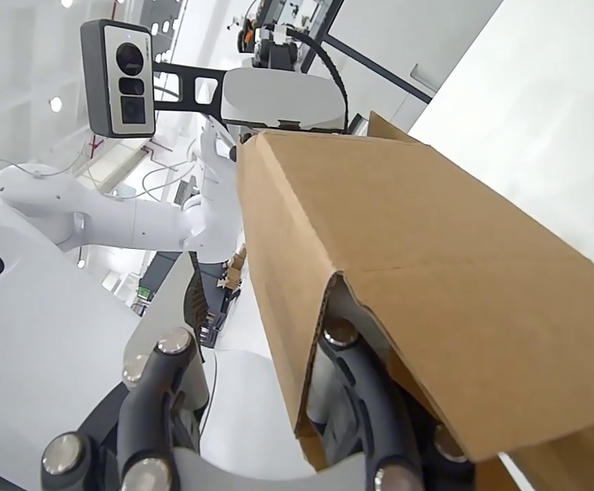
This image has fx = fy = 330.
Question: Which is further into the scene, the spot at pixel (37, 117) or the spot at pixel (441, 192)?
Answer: The spot at pixel (37, 117).

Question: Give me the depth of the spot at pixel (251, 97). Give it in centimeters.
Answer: 16.2 centimetres.

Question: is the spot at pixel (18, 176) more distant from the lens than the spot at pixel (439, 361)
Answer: Yes.

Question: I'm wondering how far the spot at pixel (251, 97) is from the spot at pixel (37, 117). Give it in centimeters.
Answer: 584.2 centimetres.

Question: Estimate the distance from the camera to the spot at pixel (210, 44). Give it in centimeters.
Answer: 582.4 centimetres.

